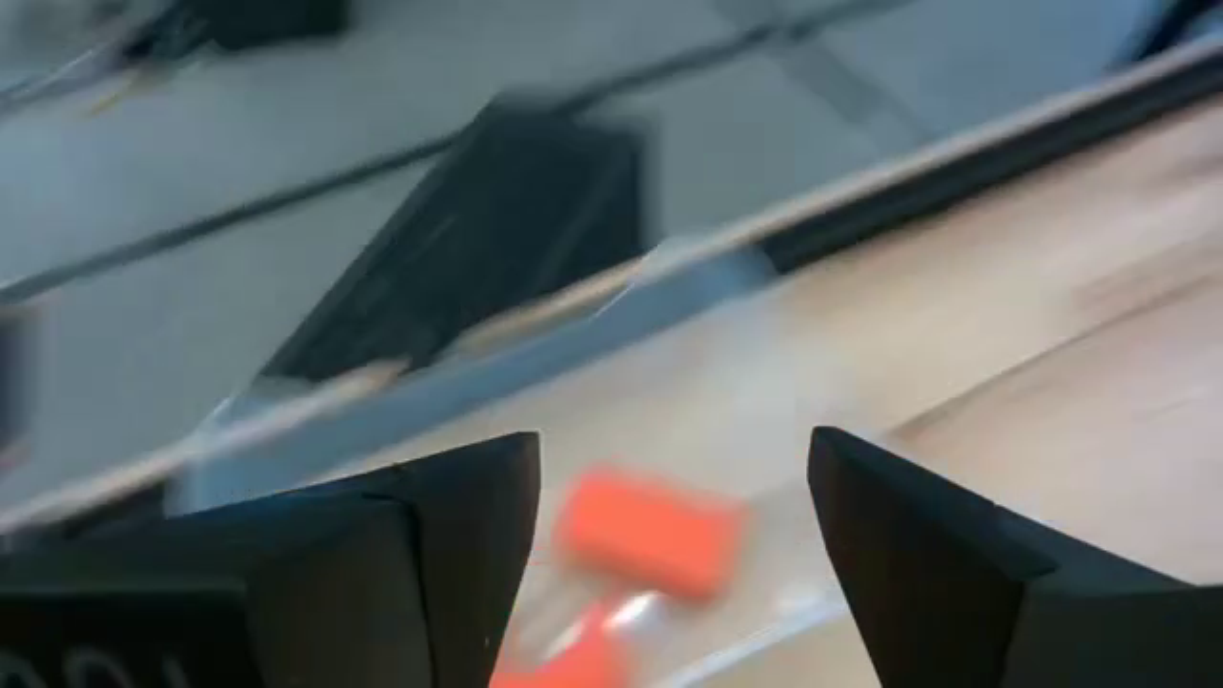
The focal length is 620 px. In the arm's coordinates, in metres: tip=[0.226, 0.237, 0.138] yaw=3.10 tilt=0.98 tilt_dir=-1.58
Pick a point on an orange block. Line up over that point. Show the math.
Orange block: at (650, 532)
Where the gripper would land: (662, 633)
Error right in the image ≈ -0.003 m
Error up in the image ≈ 0.027 m
Image right, in the arm's axes = (cos(yaw), sin(yaw)) = (cos(3.10), sin(3.10)) = (-0.999, 0.042)
Image up, in the arm's axes = (-sin(yaw), cos(yaw)) = (-0.042, -0.999)
Move = error right × image right + error up × image up = -0.003 × (-0.999, 0.042) + 0.027 × (-0.042, -0.999) = (0.002, -0.027) m
New position = tip + move = (0.226, 0.237) + (0.002, -0.027) = (0.228, 0.210) m
Length of the move = √(0.002² + (-0.027)²) = 0.027 m
Lined up before the move (within 0.02 m)? 0.027 ≥ 0.02, so no
